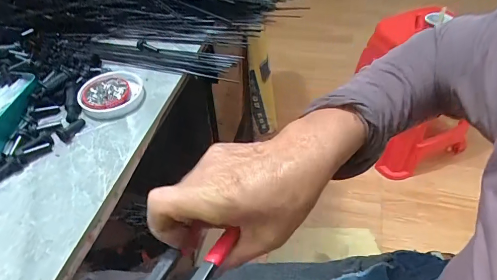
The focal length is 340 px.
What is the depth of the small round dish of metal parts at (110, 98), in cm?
49.5
